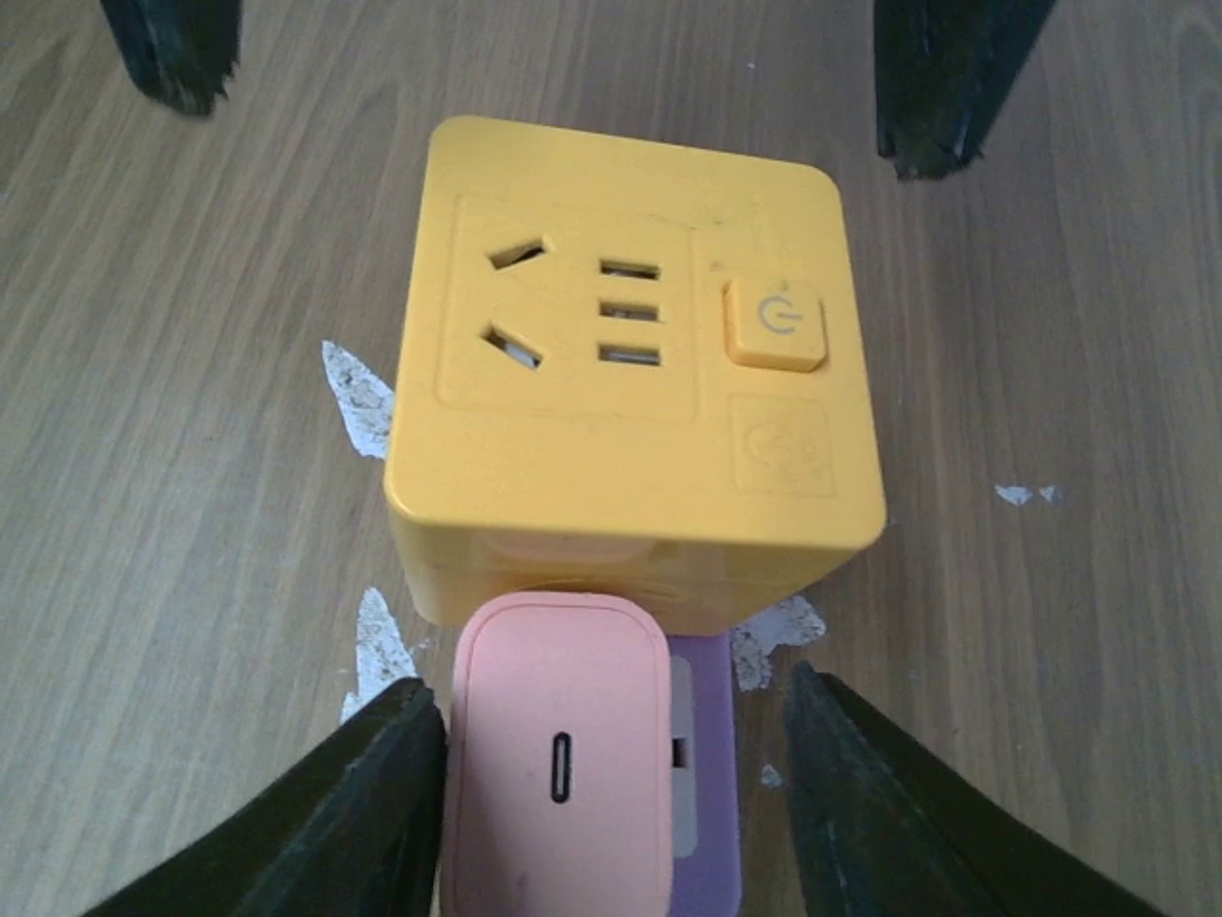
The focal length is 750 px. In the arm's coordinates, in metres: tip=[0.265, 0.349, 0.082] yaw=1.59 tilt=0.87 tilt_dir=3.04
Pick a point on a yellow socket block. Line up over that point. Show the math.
Yellow socket block: at (634, 419)
Spot straight below the gripper: (617, 718)
Gap right in the picture: about 0.000 m
Gap up in the picture: about 0.032 m
Picture right, in the arm's axes = (cos(yaw), sin(yaw)) = (cos(1.59), sin(1.59)) = (-0.019, 1.000)
Picture up, in the arm's axes = (-sin(yaw), cos(yaw)) = (-1.000, -0.019)
Move = gap right * picture right + gap up * picture up = 0.000 * (-0.019, 1.000) + 0.032 * (-1.000, -0.019) = (-0.032, -0.001) m
Target = tip + move = (0.265, 0.349) + (-0.032, -0.001) = (0.233, 0.348) m
Distance to move = sqrt((-0.032)^2 + (-0.001)^2) = 0.032 m
Lined up already (within 0.02 m)? 0.032 >= 0.02, so no
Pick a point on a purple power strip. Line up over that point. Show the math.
Purple power strip: at (707, 820)
Spot straight below the gripper: (617, 718)
Gap right in the picture: about 0.021 m
Gap up in the picture: about -0.013 m
Picture right, in the arm's axes = (cos(yaw), sin(yaw)) = (cos(1.59), sin(1.59)) = (-0.019, 1.000)
Picture up, in the arm's axes = (-sin(yaw), cos(yaw)) = (-1.000, -0.019)
Move = gap right * picture right + gap up * picture up = 0.021 * (-0.019, 1.000) + (-0.013) * (-1.000, -0.019) = (0.013, 0.021) m
Target = tip + move = (0.265, 0.349) + (0.013, 0.021) = (0.278, 0.370) m
Distance to move = sqrt(0.013^2 + 0.021^2) = 0.025 m
Lined up already (within 0.02 m)? 0.025 >= 0.02, so no
